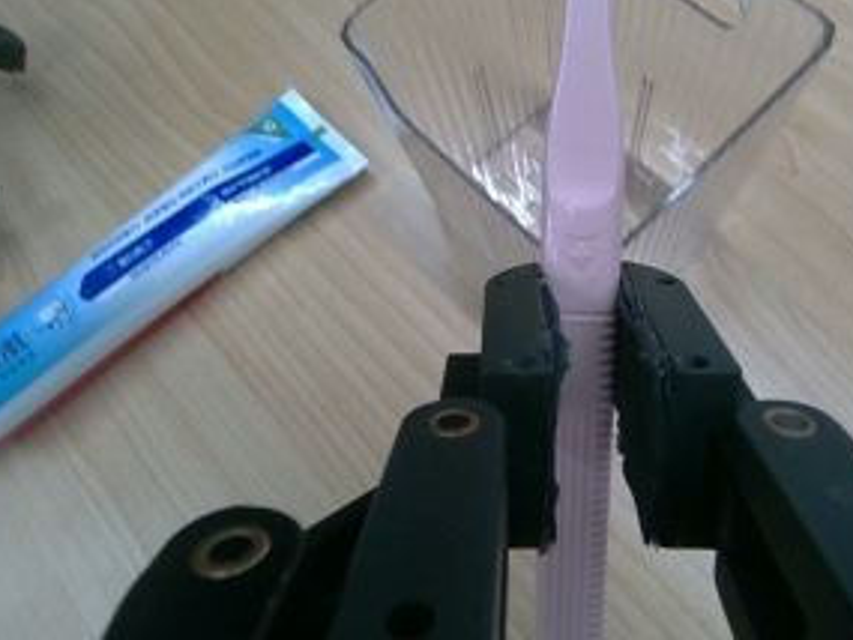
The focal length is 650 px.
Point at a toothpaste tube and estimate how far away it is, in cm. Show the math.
Position in the image: (130, 273)
Endpoints: (84, 257), (138, 329)
Span in the image = √((138 − 84)² + (329 − 257)²) = 90 px
True span ≈ 3.5 cm
Distance = focal length × true span / span in the image = 650 × 3.5 / 90 = 25.3 cm
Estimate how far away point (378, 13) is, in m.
0.196
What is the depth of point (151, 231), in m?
0.261
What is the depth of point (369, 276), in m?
0.278
